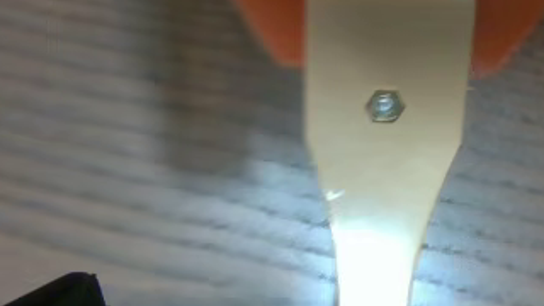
Next: the spot at <124, 283> or the spot at <79, 4>, which is closer to the camera?
the spot at <79, 4>
Distance of the spot at <31, 172> from the lens? No need to be exact.
~15 cm
Is the spot at <502, 126> further away from the camera than the spot at <417, 17>? Yes or no?
yes
What's the camera's distance to the spot at <85, 75>? No need to be exact.
~14 cm
Need depth of the spot at <247, 84> from the camera. No need to be exact.
~13 cm
Could you tell me how far apart the spot at <85, 75> and the spot at <31, 172> really are? No need to be exact.
~3 cm
dist the spot at <502, 126> to the spot at <247, 84>? No need to be exact.
~6 cm
